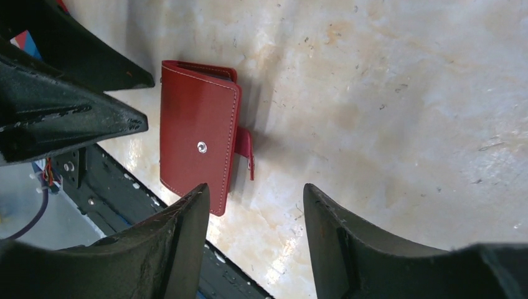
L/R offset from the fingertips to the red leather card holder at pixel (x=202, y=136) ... Left by 0.042m.
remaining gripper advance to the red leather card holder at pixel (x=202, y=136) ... 0.058m.
